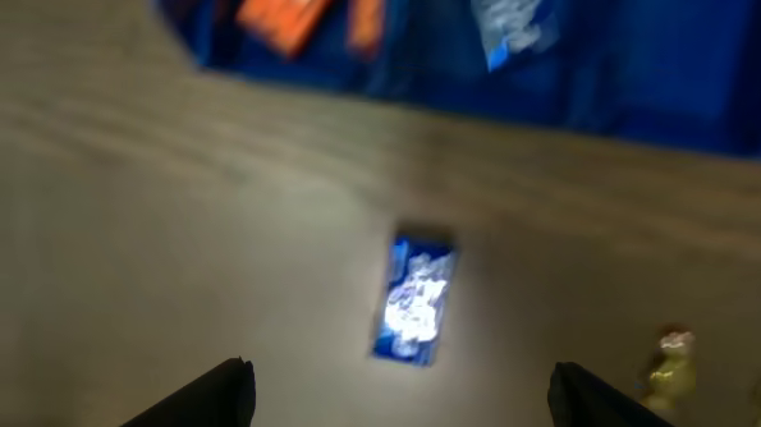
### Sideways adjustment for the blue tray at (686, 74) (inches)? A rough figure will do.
6 right

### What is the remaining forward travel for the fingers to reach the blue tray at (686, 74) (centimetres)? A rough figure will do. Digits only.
18

